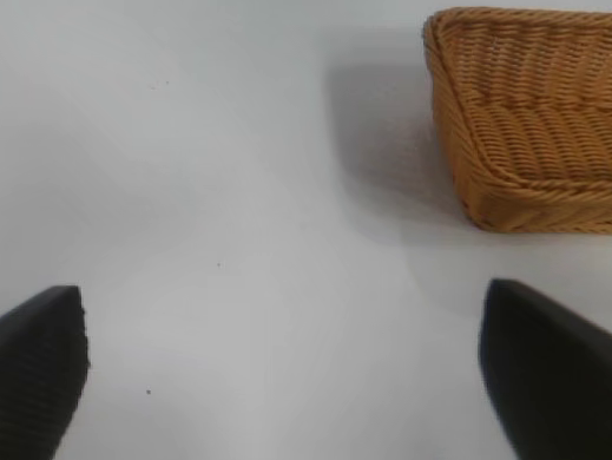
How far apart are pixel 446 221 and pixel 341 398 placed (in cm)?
16.4

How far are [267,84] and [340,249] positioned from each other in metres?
0.185

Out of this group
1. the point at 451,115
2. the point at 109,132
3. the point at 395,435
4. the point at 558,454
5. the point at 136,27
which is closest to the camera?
the point at 558,454

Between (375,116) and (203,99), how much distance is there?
15.0cm

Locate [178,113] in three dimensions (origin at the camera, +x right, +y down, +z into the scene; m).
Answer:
(-0.107, -0.097, 0.504)

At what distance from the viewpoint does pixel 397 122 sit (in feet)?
1.722

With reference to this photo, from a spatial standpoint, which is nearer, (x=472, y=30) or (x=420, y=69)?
(x=472, y=30)

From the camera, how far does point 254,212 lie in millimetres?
450

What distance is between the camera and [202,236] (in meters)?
0.433

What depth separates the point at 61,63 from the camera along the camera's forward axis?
20.74 inches

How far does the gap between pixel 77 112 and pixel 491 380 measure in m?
0.451

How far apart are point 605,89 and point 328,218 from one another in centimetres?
27.9

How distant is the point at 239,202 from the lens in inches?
17.91

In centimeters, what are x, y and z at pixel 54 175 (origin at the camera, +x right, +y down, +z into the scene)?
(-18.9, -4.1, 45.3)

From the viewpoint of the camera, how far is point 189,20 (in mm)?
580

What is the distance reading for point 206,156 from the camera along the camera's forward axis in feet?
1.573

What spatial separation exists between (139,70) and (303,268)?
247 millimetres

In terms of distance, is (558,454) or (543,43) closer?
(558,454)

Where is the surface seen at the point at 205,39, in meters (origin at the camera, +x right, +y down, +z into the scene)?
(-0.095, -0.180, 0.567)

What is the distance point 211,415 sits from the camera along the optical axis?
36.0 cm

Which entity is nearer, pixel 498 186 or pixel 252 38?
pixel 498 186

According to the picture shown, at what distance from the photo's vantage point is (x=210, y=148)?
48.5 cm

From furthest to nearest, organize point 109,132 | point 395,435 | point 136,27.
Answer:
point 136,27, point 109,132, point 395,435
